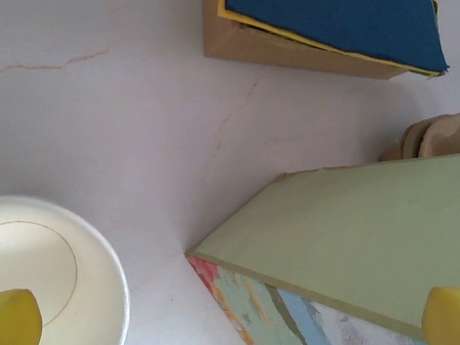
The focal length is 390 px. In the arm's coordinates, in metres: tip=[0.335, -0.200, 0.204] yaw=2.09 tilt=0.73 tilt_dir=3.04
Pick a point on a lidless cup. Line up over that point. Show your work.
Lidless cup: pixel (28, 264)
Spot straight below the gripper: (103, 250)
Offset right in the image: about -0.045 m
Offset up in the image: about -0.003 m
Image right, in the arm's axes = (cos(yaw), sin(yaw)) = (cos(2.09), sin(2.09)) = (-0.496, 0.868)
Image up, in the arm's axes = (-sin(yaw), cos(yaw)) = (-0.868, -0.496)
Move = offset right * image right + offset up * image up = -0.045 * (-0.496, 0.868) + (-0.003) * (-0.868, -0.496) = (0.025, -0.038) m
Goal = tip + move = (0.335, -0.200) + (0.025, -0.038) = (0.360, -0.238) m
Distance to move = sqrt(0.025^2 + (-0.038)^2) = 0.045 m
Lined up before moving (within 0.02 m)? 0.045 >= 0.02, so no
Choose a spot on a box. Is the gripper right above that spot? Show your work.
Box: pixel (302, 48)
Spot straight below the gripper: (103, 250)
Offset right in the image: about 0.130 m
Offset up in the image: about 0.145 m
Image right, in the arm's axes = (cos(yaw), sin(yaw)) = (cos(2.09), sin(2.09)) = (-0.496, 0.868)
Image up, in the arm's axes = (-sin(yaw), cos(yaw)) = (-0.868, -0.496)
Move = offset right * image right + offset up * image up = 0.130 * (-0.496, 0.868) + 0.145 * (-0.868, -0.496) = (-0.190, 0.041) m
Goal = tip + move = (0.335, -0.200) + (-0.190, 0.041) = (0.145, -0.159) m
Distance to move = sqrt((-0.190)^2 + 0.041^2) = 0.194 m
Lined up (within 0.02 m)? 0.194 >= 0.02, so no
